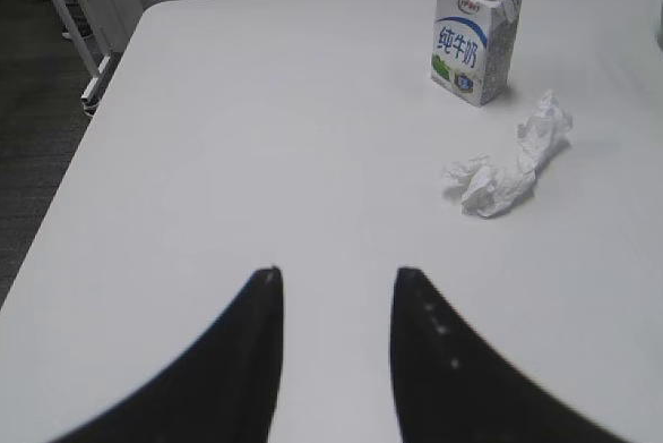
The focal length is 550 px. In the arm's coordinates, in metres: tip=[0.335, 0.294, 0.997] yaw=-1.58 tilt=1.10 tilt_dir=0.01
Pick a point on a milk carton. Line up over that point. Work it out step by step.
Milk carton: at (478, 35)
Spot straight below the gripper: below the picture
Error right in the picture ≈ 0.116 m
Error up in the picture ≈ 0.332 m
Picture right, in the arm's axes = (cos(yaw), sin(yaw)) = (cos(-1.58), sin(-1.58)) = (-0.009, -1.000)
Picture up, in the arm's axes = (-sin(yaw), cos(yaw)) = (1.000, -0.009)
Move = error right · picture right + error up · picture up = 0.116 · (-0.009, -1.000) + 0.332 · (1.000, -0.009) = (0.331, -0.119) m
Goal = tip + move = (0.335, 0.294) + (0.331, -0.119) = (0.666, 0.175) m
Length of the move = √(0.331² + (-0.119)²) = 0.352 m
Lined up to begin with (within 0.02 m)? 0.352 ≥ 0.02, so no
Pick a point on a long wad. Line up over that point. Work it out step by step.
Long wad: at (510, 164)
Spot straight below the gripper: below the picture
Error right in the picture ≈ 0.139 m
Error up in the picture ≈ 0.247 m
Picture right, in the arm's axes = (cos(yaw), sin(yaw)) = (cos(-1.58), sin(-1.58)) = (-0.009, -1.000)
Picture up, in the arm's axes = (-sin(yaw), cos(yaw)) = (1.000, -0.009)
Move = error right · picture right + error up · picture up = 0.139 · (-0.009, -1.000) + 0.247 · (1.000, -0.009) = (0.246, -0.141) m
Goal = tip + move = (0.335, 0.294) + (0.246, -0.141) = (0.581, 0.153) m
Length of the move = √(0.246² + (-0.141)²) = 0.284 m
Lined up to begin with (within 0.02 m)? 0.284 ≥ 0.02, so no
